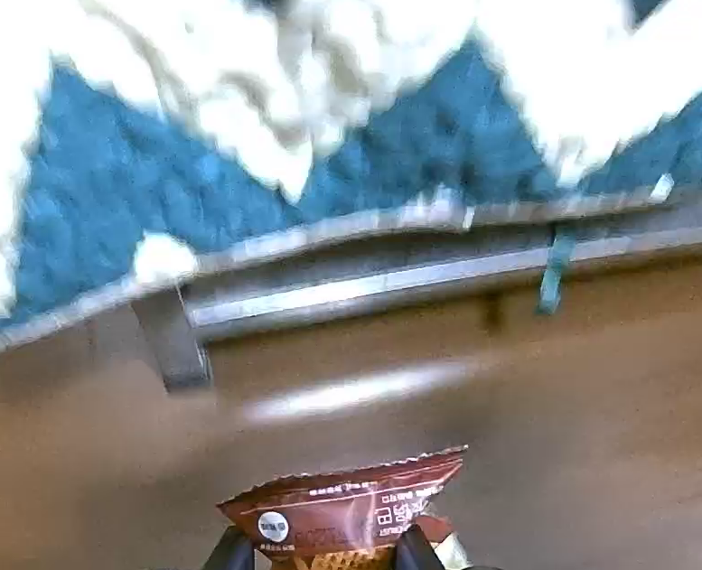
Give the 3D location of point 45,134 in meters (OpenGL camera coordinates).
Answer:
(-0.101, 0.053, -0.208)

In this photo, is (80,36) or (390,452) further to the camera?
(390,452)

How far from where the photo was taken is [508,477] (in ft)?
1.617

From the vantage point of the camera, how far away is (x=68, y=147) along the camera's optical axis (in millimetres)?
218

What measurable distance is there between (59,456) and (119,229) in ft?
0.931

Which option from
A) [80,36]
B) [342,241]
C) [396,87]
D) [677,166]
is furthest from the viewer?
[342,241]

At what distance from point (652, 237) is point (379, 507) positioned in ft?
1.345

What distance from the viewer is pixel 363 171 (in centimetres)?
29.1

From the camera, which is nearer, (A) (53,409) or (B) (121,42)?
(B) (121,42)

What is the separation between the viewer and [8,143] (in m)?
0.202

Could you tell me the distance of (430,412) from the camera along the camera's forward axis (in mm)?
512

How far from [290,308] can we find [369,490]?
291mm

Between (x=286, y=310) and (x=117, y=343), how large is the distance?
0.556 feet

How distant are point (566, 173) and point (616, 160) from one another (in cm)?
2.8

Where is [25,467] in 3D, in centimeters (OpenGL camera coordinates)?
(-24.9, -13.4, -46.4)

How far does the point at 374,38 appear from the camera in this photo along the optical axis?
220 mm

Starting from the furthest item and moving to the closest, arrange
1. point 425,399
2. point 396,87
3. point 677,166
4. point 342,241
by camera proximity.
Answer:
point 425,399 > point 342,241 > point 677,166 > point 396,87

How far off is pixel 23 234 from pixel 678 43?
0.270 m

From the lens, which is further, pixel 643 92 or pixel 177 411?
pixel 177 411

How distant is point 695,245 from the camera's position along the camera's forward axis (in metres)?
0.499

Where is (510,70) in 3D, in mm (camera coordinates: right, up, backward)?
(60, 82, -244)

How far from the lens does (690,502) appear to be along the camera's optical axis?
0.495 m

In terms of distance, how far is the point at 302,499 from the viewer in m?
0.142
